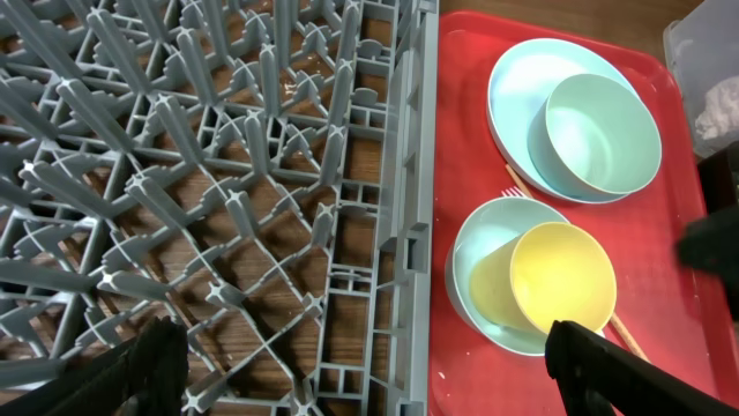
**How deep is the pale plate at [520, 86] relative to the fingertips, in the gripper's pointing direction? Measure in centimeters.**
33.5 cm

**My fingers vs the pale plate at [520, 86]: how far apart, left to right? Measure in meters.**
Right: 0.156 m

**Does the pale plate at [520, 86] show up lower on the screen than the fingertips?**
No

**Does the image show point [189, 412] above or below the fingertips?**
Below

